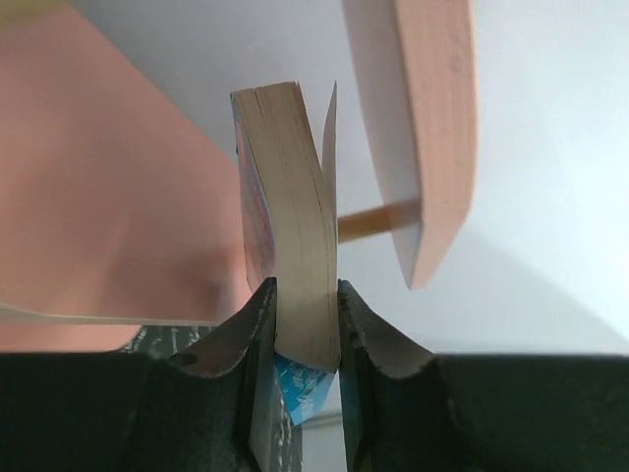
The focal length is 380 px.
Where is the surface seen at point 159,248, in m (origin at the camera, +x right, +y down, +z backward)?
(-0.101, 0.006, -0.247)

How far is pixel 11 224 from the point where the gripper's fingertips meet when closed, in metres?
0.121

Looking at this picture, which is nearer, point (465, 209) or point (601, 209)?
point (465, 209)

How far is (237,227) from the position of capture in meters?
0.382

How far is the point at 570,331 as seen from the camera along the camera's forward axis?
873mm

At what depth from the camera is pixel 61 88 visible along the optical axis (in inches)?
7.73

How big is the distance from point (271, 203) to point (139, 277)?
125 mm

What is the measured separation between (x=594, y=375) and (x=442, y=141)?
7.5 centimetres

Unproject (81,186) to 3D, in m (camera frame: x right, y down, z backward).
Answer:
(-0.119, -0.027, -0.192)

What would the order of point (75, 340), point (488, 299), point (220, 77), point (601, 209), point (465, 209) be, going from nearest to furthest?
point (465, 209) → point (75, 340) → point (220, 77) → point (601, 209) → point (488, 299)

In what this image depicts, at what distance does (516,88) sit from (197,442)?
0.573m

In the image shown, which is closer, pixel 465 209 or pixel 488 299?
pixel 465 209

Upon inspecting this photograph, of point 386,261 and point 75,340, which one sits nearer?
point 75,340

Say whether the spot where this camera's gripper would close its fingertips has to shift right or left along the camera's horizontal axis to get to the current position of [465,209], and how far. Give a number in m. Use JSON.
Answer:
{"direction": "right", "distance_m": 0.047}

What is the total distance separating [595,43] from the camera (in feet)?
1.510

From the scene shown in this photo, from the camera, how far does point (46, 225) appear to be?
0.546 feet

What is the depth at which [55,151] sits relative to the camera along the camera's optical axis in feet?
0.595

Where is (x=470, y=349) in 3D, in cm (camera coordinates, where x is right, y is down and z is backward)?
(37.4, 26.7, -92.5)

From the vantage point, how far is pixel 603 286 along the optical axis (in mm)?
767

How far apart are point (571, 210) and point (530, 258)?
0.117 m

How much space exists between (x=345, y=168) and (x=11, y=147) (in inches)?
18.85

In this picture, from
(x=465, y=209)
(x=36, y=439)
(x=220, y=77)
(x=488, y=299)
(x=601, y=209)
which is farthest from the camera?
(x=488, y=299)

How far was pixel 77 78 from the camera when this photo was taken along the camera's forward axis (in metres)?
0.209

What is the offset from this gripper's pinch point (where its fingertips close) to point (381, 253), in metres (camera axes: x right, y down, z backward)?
(0.123, 0.006, -0.558)

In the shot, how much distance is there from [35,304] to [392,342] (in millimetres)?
146

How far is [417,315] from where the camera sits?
32.75 inches

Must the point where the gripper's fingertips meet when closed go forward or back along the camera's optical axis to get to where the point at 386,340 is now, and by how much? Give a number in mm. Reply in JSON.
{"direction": "back", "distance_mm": 61}
